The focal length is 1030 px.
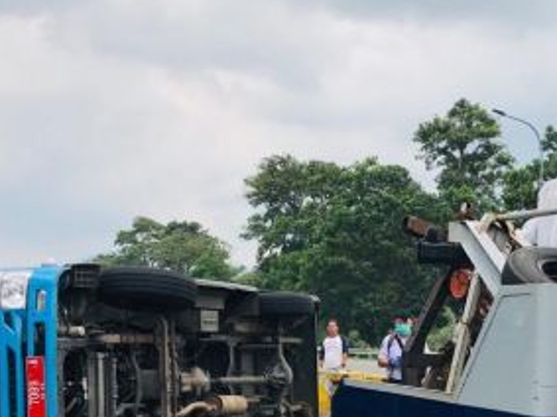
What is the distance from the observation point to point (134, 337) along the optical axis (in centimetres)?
927

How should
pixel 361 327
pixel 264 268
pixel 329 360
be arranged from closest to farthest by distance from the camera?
1. pixel 329 360
2. pixel 361 327
3. pixel 264 268

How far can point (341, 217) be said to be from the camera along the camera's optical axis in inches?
1961

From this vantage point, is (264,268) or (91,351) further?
(264,268)

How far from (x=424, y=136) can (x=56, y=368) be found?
150 ft

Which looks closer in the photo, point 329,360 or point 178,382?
point 178,382

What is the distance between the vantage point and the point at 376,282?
1954 inches

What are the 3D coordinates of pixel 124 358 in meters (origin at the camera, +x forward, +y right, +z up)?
(9.37, -1.34, -1.33)

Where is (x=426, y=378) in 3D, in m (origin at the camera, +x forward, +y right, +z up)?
(6.85, 0.99, -1.14)

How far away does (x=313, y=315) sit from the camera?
37.1ft

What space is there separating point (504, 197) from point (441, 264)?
30223 millimetres

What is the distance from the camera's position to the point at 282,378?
1102 centimetres

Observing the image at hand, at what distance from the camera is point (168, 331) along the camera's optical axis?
9.45 metres

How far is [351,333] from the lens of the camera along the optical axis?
49.5 metres

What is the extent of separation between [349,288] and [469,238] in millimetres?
43305

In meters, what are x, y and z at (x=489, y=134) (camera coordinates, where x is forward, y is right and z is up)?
(51.54, 10.64, 3.76)

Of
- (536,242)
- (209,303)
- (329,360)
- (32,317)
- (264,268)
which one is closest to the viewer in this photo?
(536,242)

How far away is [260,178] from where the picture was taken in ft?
244

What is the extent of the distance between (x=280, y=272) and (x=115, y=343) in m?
47.9

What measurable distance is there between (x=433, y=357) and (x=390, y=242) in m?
42.5

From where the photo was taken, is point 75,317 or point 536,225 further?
point 75,317

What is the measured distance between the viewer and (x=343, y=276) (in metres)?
49.6

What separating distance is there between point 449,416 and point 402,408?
2.11 ft
